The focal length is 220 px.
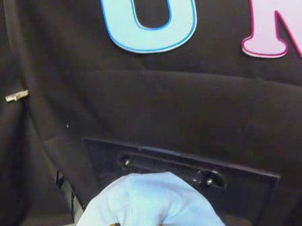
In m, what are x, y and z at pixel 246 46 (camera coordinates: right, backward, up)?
(0.241, -0.502, 0.200)

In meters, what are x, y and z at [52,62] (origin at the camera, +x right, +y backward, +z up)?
(-0.399, -0.821, 0.251)

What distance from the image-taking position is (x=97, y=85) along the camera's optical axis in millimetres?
775

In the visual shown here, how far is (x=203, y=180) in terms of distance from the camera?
12.78 inches

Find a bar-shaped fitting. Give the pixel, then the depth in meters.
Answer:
[188, 166], 0.327 meters

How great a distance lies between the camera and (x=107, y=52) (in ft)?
2.262

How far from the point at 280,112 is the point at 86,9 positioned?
69.4 cm

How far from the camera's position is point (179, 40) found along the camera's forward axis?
1.887 ft

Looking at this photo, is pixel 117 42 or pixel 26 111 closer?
pixel 117 42

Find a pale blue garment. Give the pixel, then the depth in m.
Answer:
(148, 203), 0.133 m

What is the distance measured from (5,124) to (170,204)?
0.981m

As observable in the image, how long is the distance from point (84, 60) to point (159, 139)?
1.366 ft

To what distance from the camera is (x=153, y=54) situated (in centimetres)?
62.7

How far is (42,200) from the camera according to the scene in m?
1.089

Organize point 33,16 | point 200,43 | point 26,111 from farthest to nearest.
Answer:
point 26,111 > point 33,16 > point 200,43

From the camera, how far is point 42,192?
107.7 centimetres

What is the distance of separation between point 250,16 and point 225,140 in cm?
41.9

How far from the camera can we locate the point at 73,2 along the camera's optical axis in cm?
64.6

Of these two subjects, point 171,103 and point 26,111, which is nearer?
point 171,103
